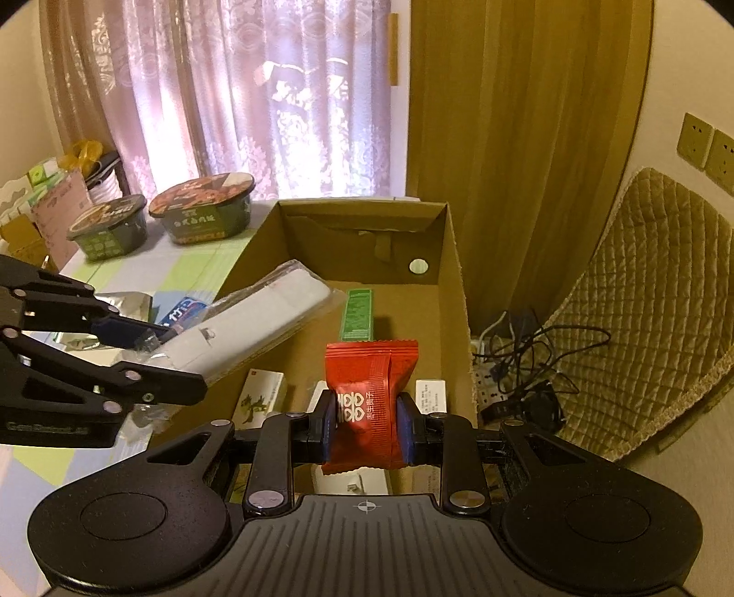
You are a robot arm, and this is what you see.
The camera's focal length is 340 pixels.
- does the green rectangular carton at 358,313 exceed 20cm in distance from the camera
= Yes
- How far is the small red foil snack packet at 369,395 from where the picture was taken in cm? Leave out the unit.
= 13.9
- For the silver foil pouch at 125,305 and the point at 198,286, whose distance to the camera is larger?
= point at 198,286
